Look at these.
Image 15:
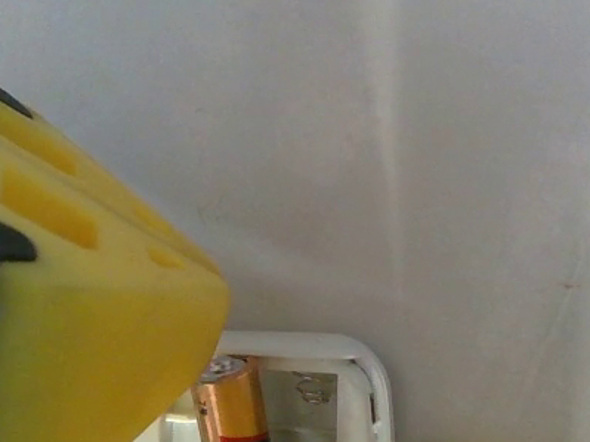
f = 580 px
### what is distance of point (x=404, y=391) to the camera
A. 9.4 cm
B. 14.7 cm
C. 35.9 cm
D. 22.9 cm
A

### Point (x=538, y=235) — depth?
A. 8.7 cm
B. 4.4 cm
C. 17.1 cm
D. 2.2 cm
A

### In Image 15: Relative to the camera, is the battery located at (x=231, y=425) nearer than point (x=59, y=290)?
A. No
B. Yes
A

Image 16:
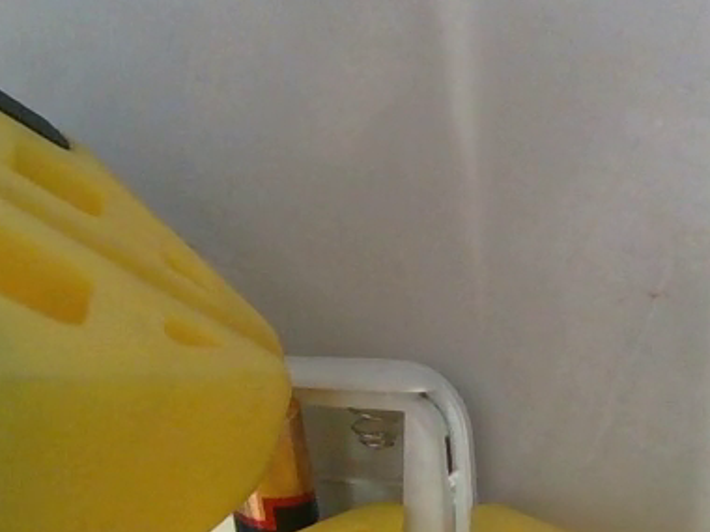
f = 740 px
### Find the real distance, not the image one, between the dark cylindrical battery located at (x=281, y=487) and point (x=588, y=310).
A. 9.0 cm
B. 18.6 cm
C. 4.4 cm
C

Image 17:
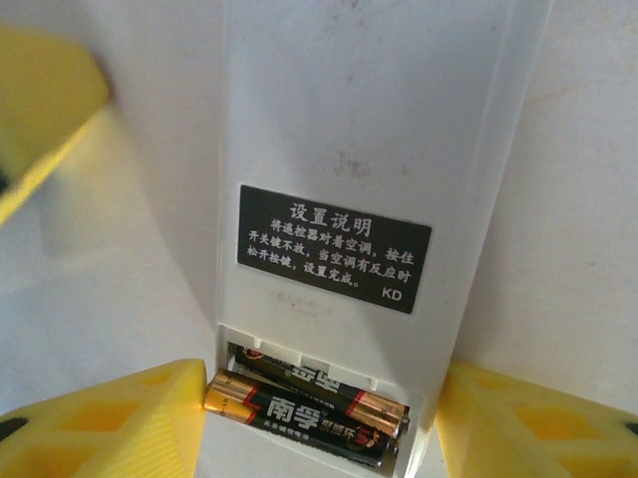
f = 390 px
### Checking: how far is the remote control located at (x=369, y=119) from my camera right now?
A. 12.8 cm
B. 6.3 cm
B

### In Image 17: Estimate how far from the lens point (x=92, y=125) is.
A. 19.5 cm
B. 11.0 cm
B

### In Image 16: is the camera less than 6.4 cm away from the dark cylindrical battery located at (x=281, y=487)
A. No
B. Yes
A

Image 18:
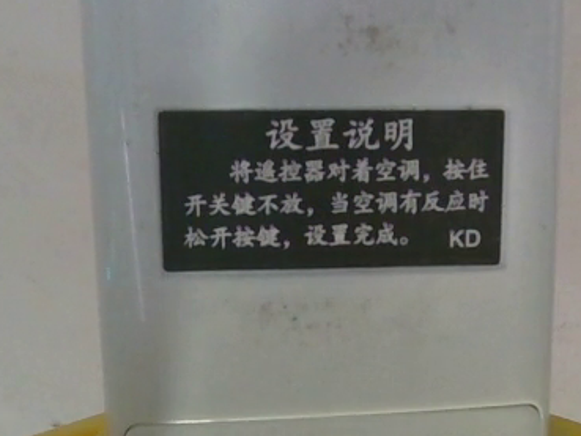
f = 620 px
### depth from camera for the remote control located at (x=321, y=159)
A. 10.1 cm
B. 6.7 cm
B

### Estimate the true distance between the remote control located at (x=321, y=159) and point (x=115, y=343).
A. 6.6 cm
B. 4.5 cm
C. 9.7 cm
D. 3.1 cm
D

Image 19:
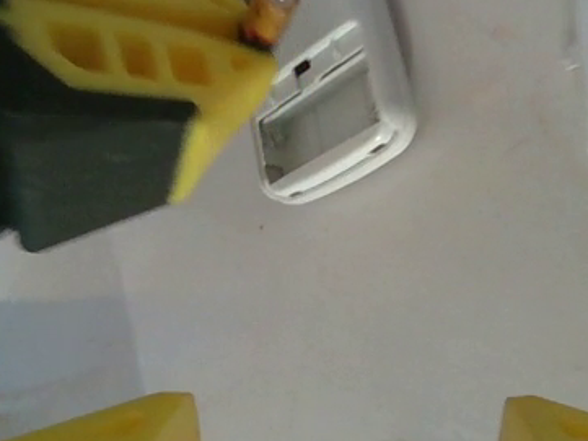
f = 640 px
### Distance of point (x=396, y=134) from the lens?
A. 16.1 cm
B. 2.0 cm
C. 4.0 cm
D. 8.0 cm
A

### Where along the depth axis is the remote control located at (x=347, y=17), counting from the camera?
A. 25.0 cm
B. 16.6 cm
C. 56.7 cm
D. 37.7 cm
B

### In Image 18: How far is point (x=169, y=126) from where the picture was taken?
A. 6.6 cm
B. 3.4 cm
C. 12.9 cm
A

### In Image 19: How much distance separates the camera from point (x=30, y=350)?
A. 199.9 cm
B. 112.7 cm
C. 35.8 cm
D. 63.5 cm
C

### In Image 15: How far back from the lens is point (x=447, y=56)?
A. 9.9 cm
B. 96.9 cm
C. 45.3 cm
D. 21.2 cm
A

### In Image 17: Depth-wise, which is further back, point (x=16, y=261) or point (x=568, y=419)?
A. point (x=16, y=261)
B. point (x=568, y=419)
A

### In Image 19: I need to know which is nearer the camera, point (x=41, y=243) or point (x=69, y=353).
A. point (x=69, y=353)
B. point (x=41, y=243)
B

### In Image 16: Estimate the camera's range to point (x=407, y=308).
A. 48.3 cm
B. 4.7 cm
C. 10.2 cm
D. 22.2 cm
C

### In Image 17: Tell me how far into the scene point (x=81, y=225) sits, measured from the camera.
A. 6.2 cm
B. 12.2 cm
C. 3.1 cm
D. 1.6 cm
B

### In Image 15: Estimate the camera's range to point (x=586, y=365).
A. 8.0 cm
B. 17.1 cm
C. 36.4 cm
A

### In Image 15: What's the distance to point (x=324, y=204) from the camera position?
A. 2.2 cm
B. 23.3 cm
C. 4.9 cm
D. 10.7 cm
D

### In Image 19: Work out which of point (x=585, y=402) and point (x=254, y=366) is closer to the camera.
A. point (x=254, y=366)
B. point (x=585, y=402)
B

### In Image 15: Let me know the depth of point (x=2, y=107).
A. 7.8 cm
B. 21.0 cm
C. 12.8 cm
A

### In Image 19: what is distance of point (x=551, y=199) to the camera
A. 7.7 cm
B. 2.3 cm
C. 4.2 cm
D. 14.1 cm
D

